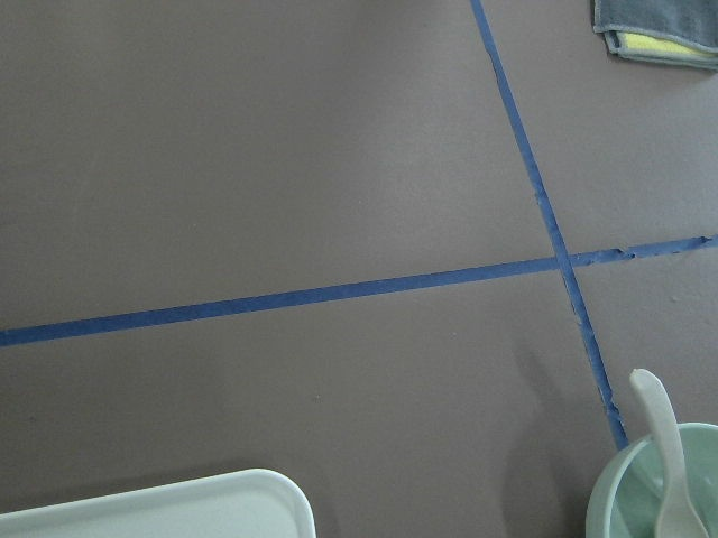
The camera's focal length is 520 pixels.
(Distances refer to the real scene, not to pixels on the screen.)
dist the point at <507, 334> to the point at <147, 139>? Roughly is fine.
287 mm
Which one is more distant from the lens: the point at <6, 362> or the point at <507, 334>?
the point at <507, 334>
How far is the point at <709, 520> from where the picture was taken? Roughly is fine.
329 mm
i need the depth for the point at <158, 472>
Roughly is fine.
300 mm
Give me the depth of the point at <240, 398>. Roughly is fine.
321 mm
How far apart are the point at <240, 398> and the point at <6, 362> in real space, point to point? Roughly is fine.
138 mm
What's the distance to the point at <147, 139> from the camera position? Roughly is fine.
367 mm
